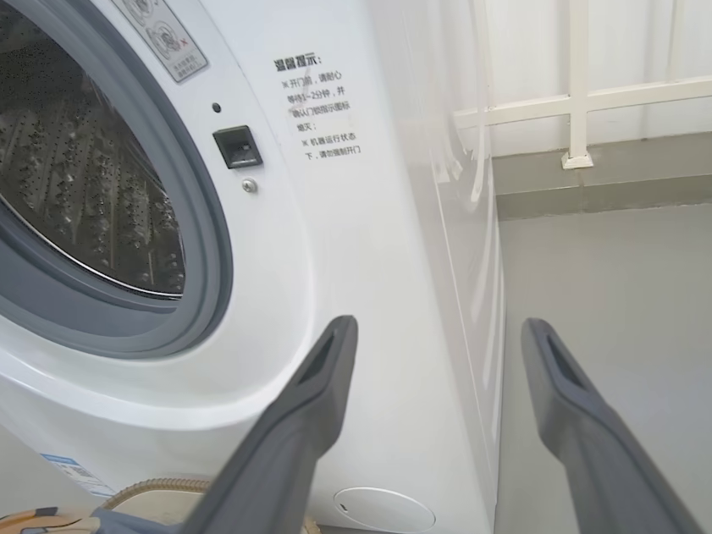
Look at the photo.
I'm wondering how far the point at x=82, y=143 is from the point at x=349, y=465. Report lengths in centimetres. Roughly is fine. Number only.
54

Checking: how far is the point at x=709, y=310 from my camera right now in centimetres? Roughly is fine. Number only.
57

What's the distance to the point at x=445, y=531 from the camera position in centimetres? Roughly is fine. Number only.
42

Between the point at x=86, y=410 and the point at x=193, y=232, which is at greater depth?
point at x=86, y=410

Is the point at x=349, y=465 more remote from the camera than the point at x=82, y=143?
no

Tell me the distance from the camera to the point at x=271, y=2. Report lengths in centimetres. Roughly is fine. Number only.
17

